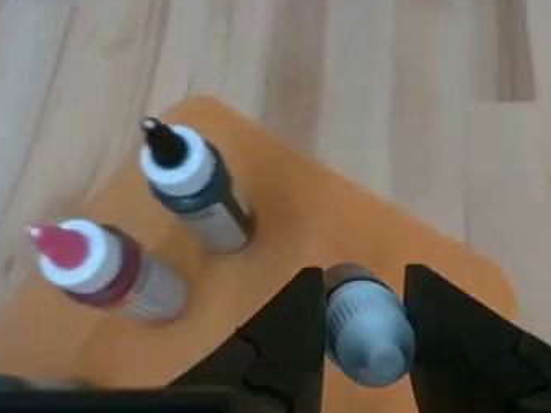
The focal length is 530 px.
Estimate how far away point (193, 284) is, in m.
0.30
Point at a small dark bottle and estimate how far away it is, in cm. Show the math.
Location: (181, 162)
Opposite edges: (169, 208), (219, 156)
Span in the image = √((219 - 169)² + (208 - 156)²) = 72 px
Actual span ≈ 3.1 cm
Depth = focal length × actual span / span in the image = 530 × 3.1 / 72 = 22.8 cm
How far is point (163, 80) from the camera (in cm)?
35.3
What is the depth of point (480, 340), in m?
0.07
